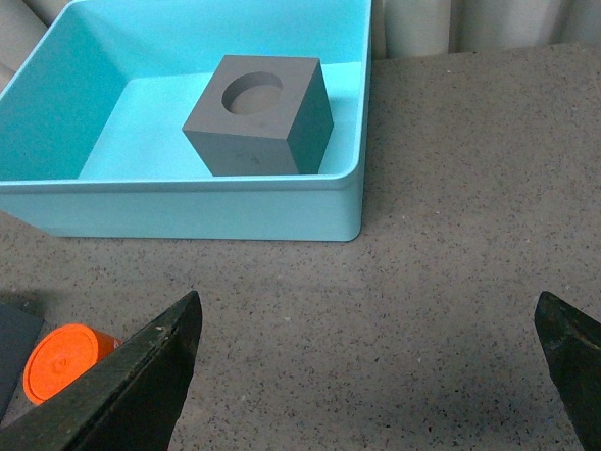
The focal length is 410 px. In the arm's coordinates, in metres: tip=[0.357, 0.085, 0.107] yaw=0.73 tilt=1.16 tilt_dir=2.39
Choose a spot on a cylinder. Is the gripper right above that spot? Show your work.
Cylinder: at (66, 364)
Where the gripper would land: (400, 425)
Offset right in the image ≈ -0.181 m
Offset up in the image ≈ 0.023 m
Image right, in the arm's axes = (cos(yaw), sin(yaw)) = (cos(0.73), sin(0.73)) = (0.745, 0.667)
Image up, in the arm's axes = (-sin(yaw), cos(yaw)) = (-0.667, 0.745)
Move = offset right · image right + offset up · image up = -0.181 · (0.745, 0.667) + 0.023 · (-0.667, 0.745) = (-0.150, -0.104) m
New position = tip + move = (0.357, 0.085) + (-0.150, -0.104) = (0.207, -0.019) m
Distance to move = √((-0.150)² + (-0.104)²) = 0.183 m
Lined up (within 0.02 m)? 0.183 ≥ 0.02, so no
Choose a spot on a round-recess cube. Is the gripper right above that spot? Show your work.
Round-recess cube: at (260, 114)
Where the gripper would land: (400, 425)
Offset right in the image ≈ -0.080 m
Offset up in the image ≈ 0.199 m
Image right, in the arm's axes = (cos(yaw), sin(yaw)) = (cos(0.73), sin(0.73)) = (0.745, 0.667)
Image up, in the arm's axes = (-sin(yaw), cos(yaw)) = (-0.667, 0.745)
Move = offset right · image right + offset up · image up = -0.080 · (0.745, 0.667) + 0.199 · (-0.667, 0.745) = (-0.192, 0.095) m
New position = tip + move = (0.357, 0.085) + (-0.192, 0.095) = (0.165, 0.180) m
Distance to move = √((-0.192)² + 0.095²) = 0.214 m
Lined up (within 0.02 m)? 0.214 ≥ 0.02, so no
